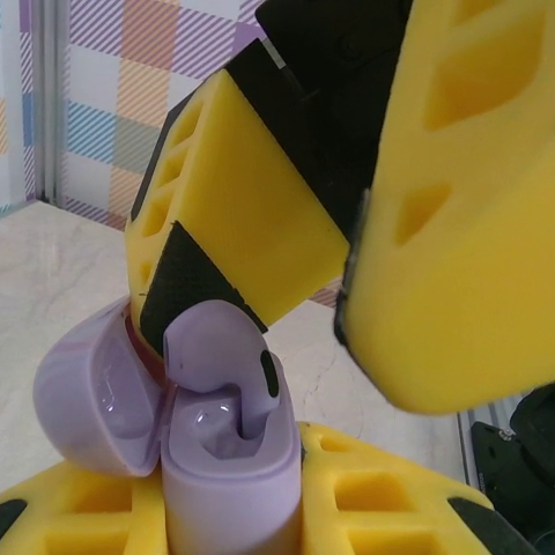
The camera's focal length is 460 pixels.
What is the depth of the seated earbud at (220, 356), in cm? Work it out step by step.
Physical size ≈ 2.1 cm
Edge pixels: (174, 320), (278, 402)
Apparent size = √((278 − 174)² + (402 − 320)²) = 132 px
Depth = focal length × physical size ÷ apparent size = 460 × 2.1 ÷ 132 = 7.3 cm
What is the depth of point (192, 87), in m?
0.69
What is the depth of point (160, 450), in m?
0.07
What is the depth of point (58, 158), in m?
0.81
